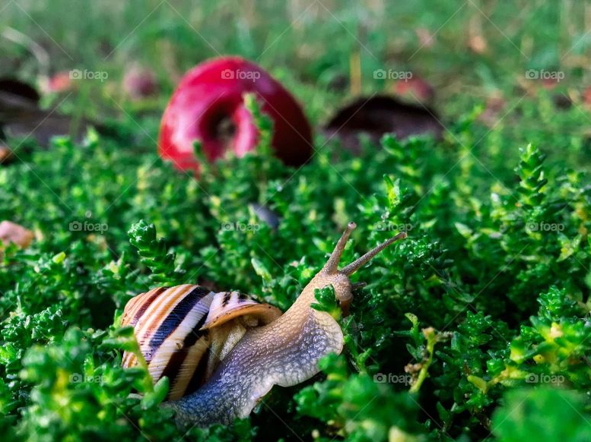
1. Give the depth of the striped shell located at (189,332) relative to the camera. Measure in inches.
Maybe 5.1 in.
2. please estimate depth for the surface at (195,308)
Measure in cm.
Roughly 13.2 cm.
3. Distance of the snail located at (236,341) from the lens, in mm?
Around 135 mm.
